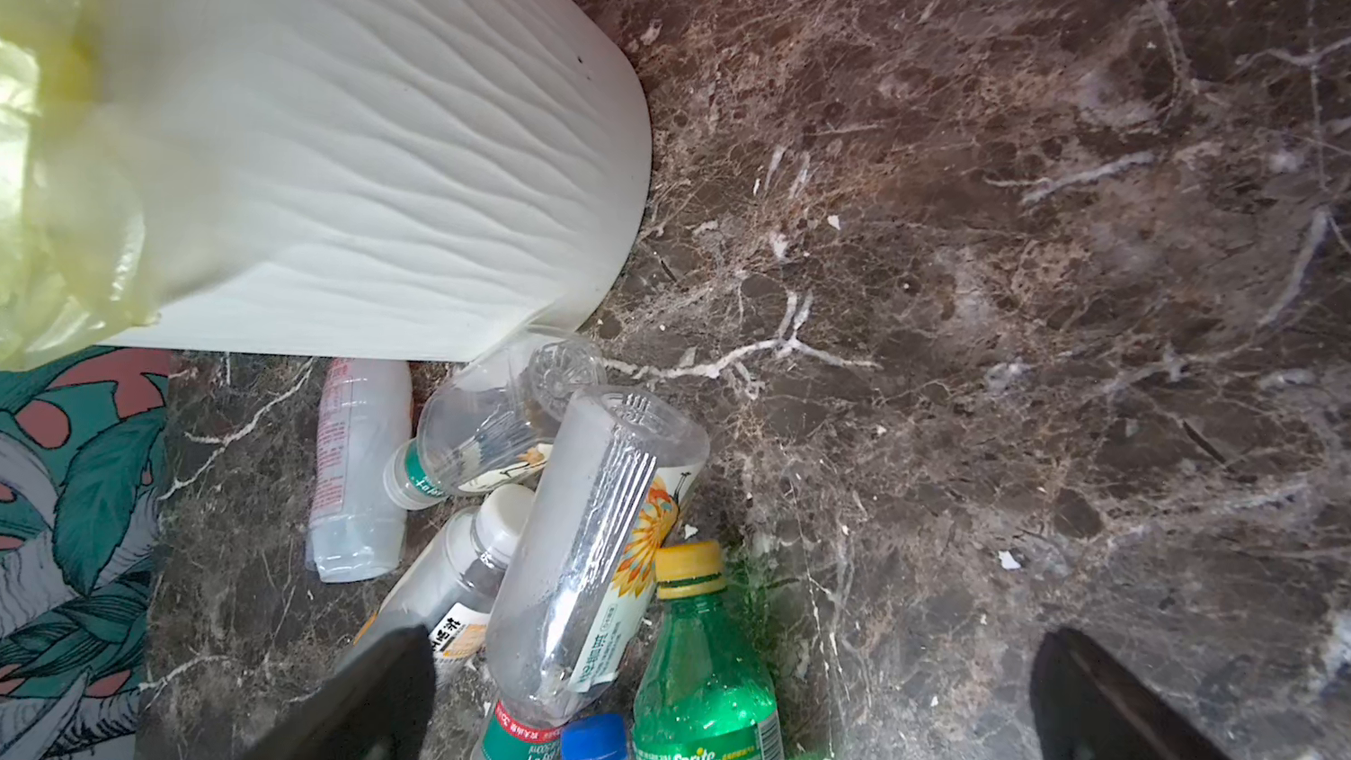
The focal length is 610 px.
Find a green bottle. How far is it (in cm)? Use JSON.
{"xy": [709, 744], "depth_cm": 23.2}
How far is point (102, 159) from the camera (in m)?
0.153
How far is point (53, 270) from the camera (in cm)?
15.5
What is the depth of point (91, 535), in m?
0.594
